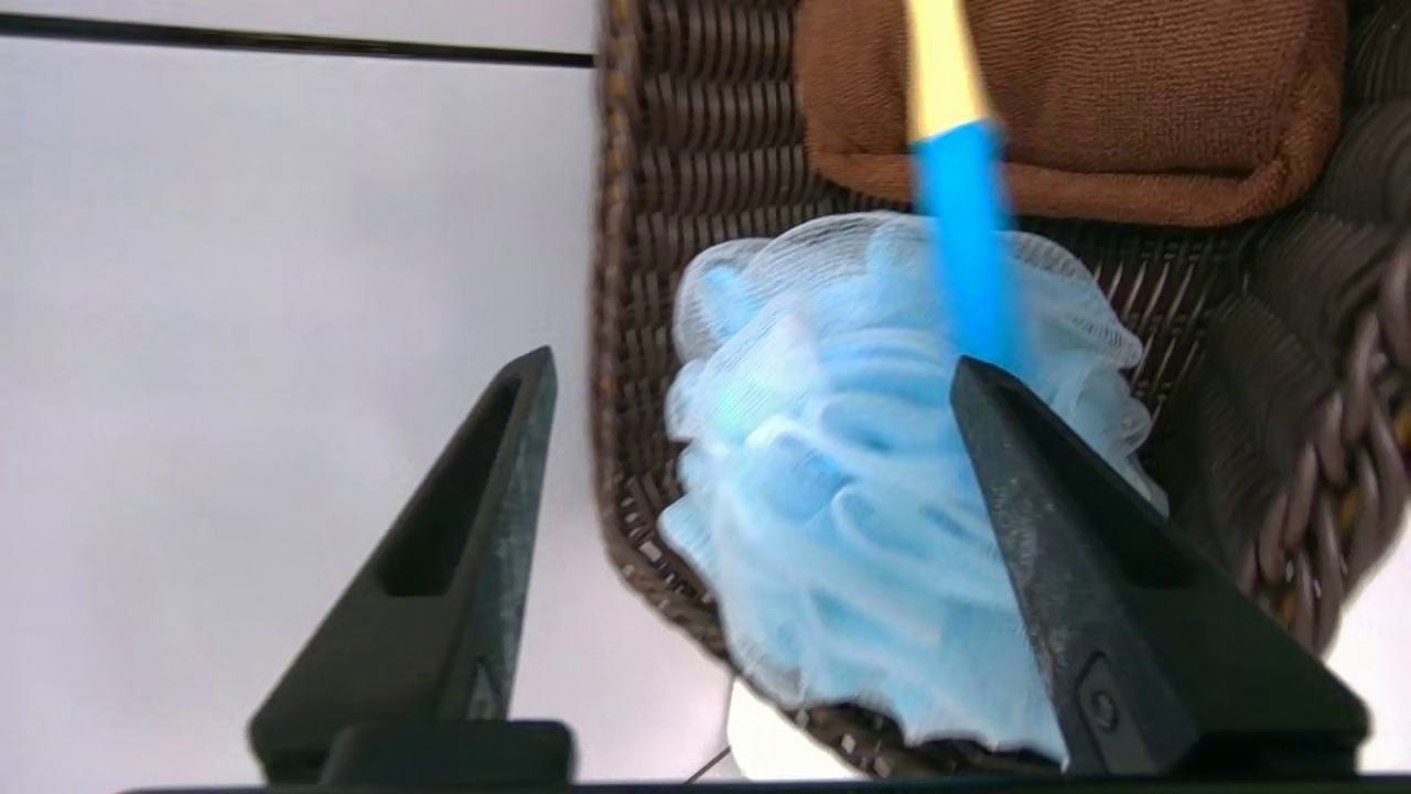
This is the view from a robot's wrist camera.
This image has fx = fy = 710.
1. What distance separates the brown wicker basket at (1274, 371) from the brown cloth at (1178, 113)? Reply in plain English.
As the crow flies, the brown wicker basket at (1274, 371) to the brown cloth at (1178, 113) is 5.6cm.
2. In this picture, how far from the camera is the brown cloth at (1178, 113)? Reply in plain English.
The z-distance from the camera to the brown cloth at (1178, 113) is 14.2cm.
